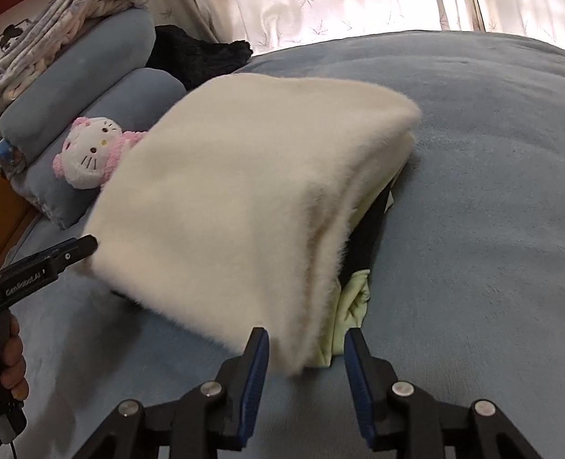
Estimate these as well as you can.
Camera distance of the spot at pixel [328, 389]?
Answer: 15.1 cm
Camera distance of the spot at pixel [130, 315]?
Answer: 27.5 cm
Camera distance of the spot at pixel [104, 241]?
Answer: 20.5 cm
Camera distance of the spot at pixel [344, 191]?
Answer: 16.4 cm
